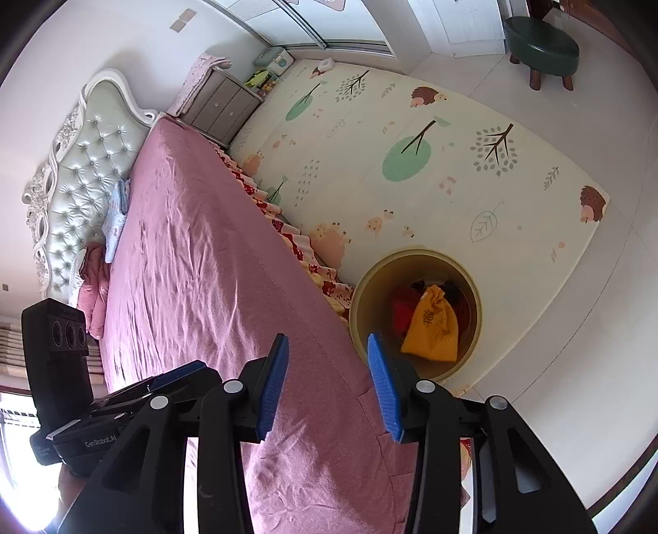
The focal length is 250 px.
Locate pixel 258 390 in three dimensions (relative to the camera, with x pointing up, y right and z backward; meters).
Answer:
(-0.044, -0.026, -0.087)

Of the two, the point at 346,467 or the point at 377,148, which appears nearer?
the point at 346,467

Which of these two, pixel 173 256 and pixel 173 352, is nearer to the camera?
pixel 173 352

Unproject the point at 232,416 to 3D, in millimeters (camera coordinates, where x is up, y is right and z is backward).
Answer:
(-49, -33, -73)

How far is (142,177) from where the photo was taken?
1.040 meters

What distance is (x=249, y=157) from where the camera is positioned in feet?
4.346

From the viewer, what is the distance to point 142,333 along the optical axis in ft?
2.185

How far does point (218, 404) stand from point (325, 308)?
45.1cm

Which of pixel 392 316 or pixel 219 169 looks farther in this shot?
pixel 219 169

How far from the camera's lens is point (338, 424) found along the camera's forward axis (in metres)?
0.299

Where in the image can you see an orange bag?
(432, 328)

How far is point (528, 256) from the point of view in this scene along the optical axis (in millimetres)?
561

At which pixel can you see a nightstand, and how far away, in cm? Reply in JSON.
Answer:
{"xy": [222, 107], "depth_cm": 126.8}

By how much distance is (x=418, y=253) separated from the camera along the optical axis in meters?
0.488

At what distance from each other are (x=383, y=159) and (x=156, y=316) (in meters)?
0.925

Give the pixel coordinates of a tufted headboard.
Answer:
(82, 173)

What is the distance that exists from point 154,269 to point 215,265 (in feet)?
1.145

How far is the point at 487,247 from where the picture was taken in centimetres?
63.6

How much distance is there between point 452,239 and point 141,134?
6.427 feet

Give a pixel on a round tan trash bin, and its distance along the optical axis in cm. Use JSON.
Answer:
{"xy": [477, 304], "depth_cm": 41.4}

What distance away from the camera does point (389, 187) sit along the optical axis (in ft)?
2.740

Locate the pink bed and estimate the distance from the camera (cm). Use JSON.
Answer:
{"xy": [197, 267], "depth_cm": 48.4}
